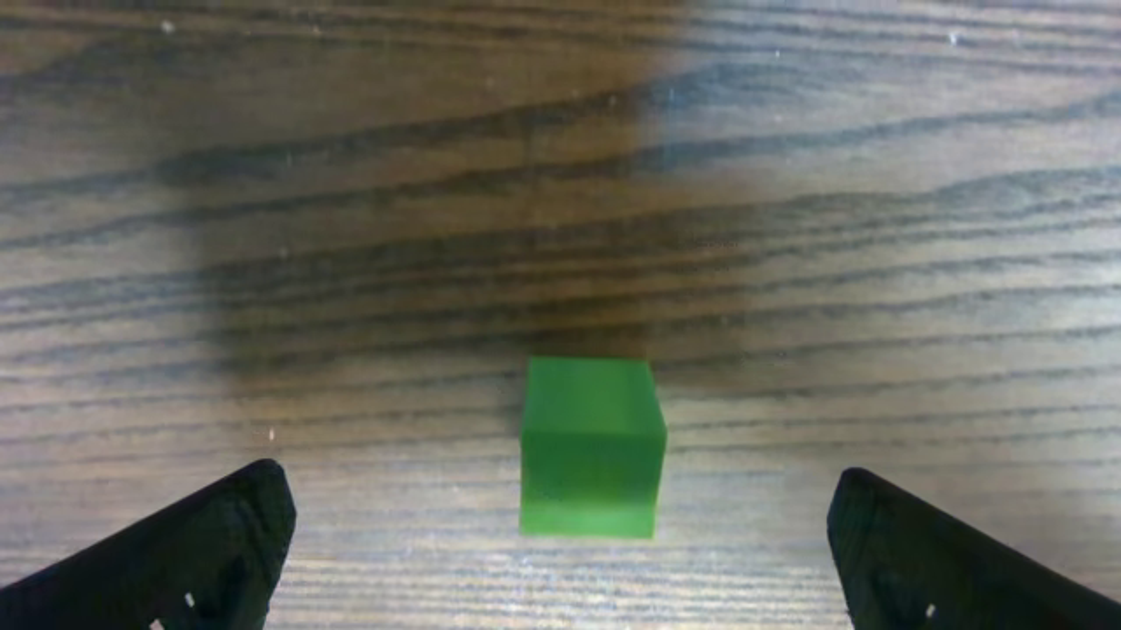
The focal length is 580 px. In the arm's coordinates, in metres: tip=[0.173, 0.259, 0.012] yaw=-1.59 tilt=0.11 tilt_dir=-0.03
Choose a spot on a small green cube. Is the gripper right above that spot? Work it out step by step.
Small green cube: at (594, 445)
Spot straight below the gripper: (560, 479)
Gap right in the picture: about 0.006 m
Gap up in the picture: about 0.008 m
Picture right, in the arm's axes = (cos(yaw), sin(yaw)) = (cos(-1.59), sin(-1.59)) = (-0.019, -1.000)
Picture up, in the arm's axes = (-sin(yaw), cos(yaw)) = (1.000, -0.019)
Move = gap right * picture right + gap up * picture up = 0.006 * (-0.019, -1.000) + 0.008 * (1.000, -0.019) = (0.008, -0.006) m
New position = tip + move = (0.173, 0.259) + (0.008, -0.006) = (0.181, 0.253) m
Length of the move = sqrt(0.008^2 + (-0.006)^2) = 0.010 m
Lined up (within 0.02 m)? 0.010 < 0.02, so yes
